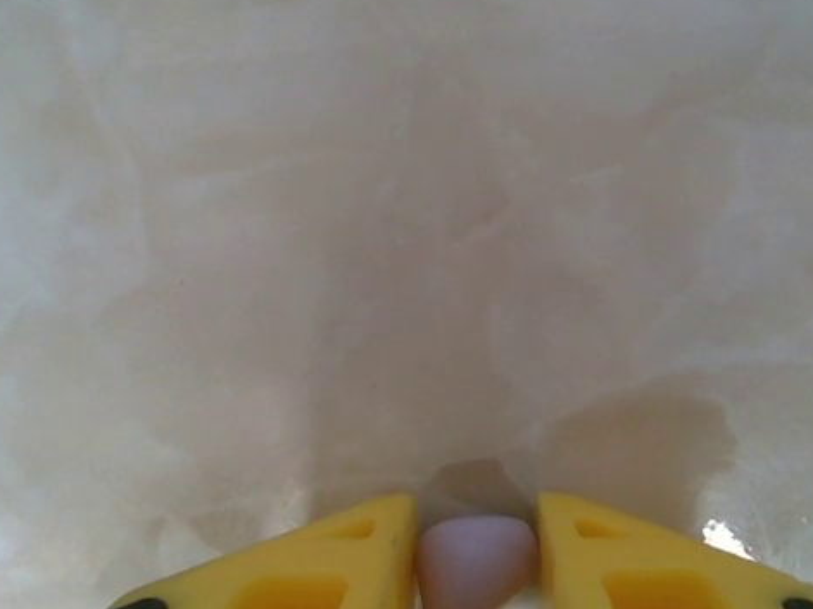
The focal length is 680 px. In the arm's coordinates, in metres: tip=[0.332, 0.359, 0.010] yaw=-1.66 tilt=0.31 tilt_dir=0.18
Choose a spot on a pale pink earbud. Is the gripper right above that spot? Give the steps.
Pale pink earbud: at (475, 561)
Where the gripper would land: (477, 527)
Gap right in the picture ≈ 0.001 m
Gap up in the picture ≈ 0.002 m
Picture right, in the arm's axes = (cos(yaw), sin(yaw)) = (cos(-1.66), sin(-1.66)) = (-0.089, -0.996)
Picture up, in the arm's axes = (-sin(yaw), cos(yaw)) = (0.996, -0.089)
Move = gap right * picture right + gap up * picture up = 0.001 * (-0.089, -0.996) + 0.002 * (0.996, -0.089) = (0.002, -0.001) m
Target = tip + move = (0.332, 0.359) + (0.002, -0.001) = (0.334, 0.358) m
Length of the move = sqrt(0.002^2 + (-0.001)^2) = 0.002 m
Lined up (within 0.02 m)? 0.002 < 0.02, so yes
